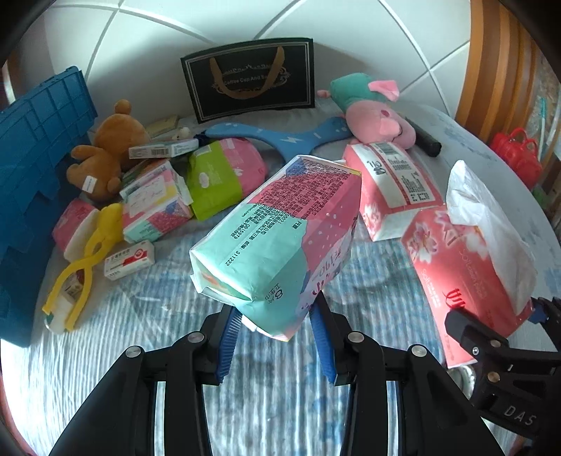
### Is the striped blue-and-white tablecloth at <140, 316> farther from the camera than the brown teddy bear at <105, 151>, or is it the other way around? Reply in plain English.
The brown teddy bear is the more distant one.

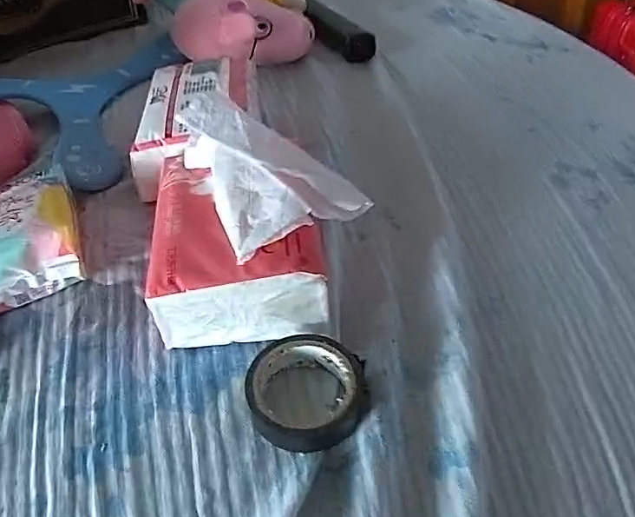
### Is the point at <380, 242> farther from the camera than the black tape roll at <306, 392>, or is it the other way around? Reply in plain English.
The point at <380, 242> is the more distant one.

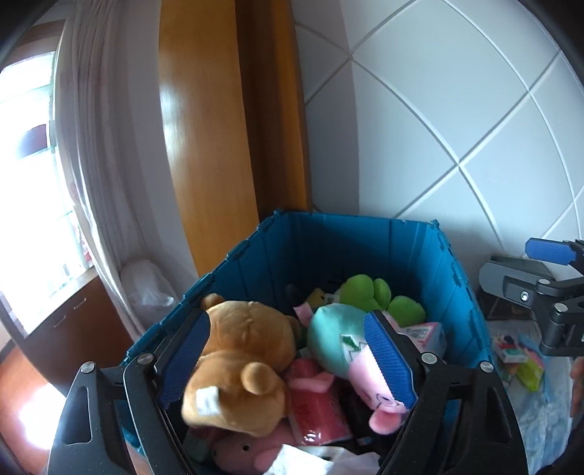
### Is the green frog at <379, 295> farther from the camera than the wooden door at <204, 128>, or is it the other way around? Reply in plain English.
The wooden door is the more distant one.

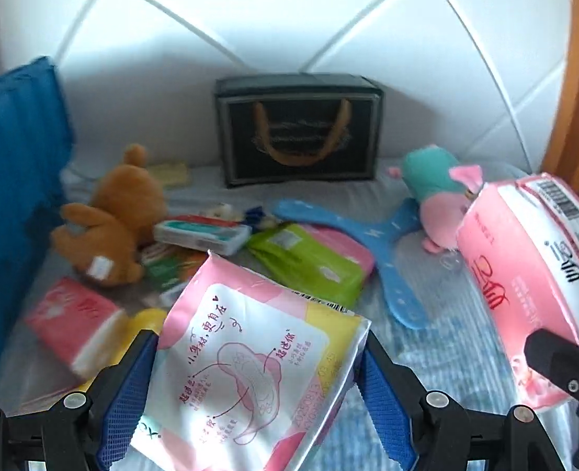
### Is the green pad packet at <305, 263> farther from the camera than the pink pig plush at <436, 184>, or is it the other way around? Reply in plain English.
The pink pig plush is the more distant one.

